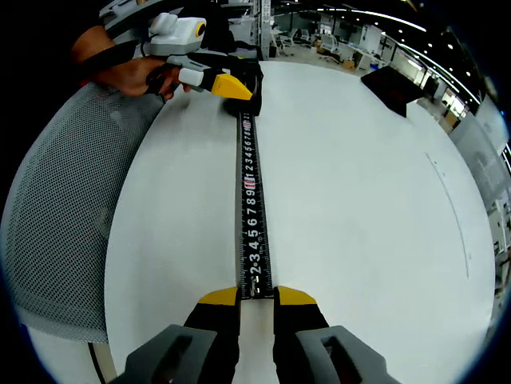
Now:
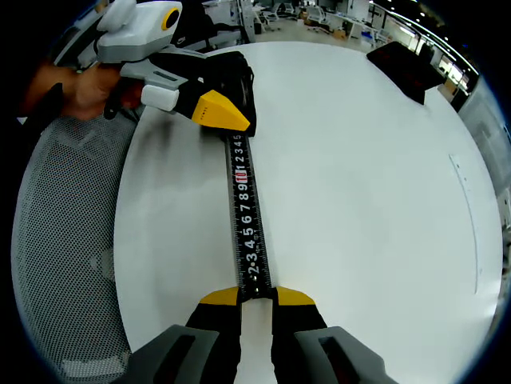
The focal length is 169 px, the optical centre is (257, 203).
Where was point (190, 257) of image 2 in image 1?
[196, 177]
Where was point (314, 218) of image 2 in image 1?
[296, 160]
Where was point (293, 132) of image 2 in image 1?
[286, 114]
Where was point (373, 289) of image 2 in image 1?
[351, 220]
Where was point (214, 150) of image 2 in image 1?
[227, 118]
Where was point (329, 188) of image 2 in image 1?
[309, 145]
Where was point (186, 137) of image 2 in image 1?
[206, 111]
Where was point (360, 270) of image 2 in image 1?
[337, 201]
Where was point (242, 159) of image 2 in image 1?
[248, 119]
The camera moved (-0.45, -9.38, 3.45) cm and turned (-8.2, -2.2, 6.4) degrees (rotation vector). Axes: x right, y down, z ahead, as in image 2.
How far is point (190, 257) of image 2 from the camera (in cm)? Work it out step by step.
Same point in image 1: (196, 177)
Lens distortion: too large to triangulate
Depth by eye ≈ 13.8 cm
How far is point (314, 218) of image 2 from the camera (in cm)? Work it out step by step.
Same point in image 1: (296, 160)
Lens distortion: small
Without the rotation = (296, 160) rotated by (8.2, 2.2, -6.4) degrees = (298, 128)
Parallax in y = 128 - 218 = -90 px
Pixels from centre = 128 - 203 = -75 px
Depth = (focal length · move down - pixels from centre · move ahead) / parallax = (169 · (-9.38) - (-75) · 3.45) / (-90) = (-1585.22 - (-258.75)) / (-90) = -1326.47 / (-90) = 14.7 cm
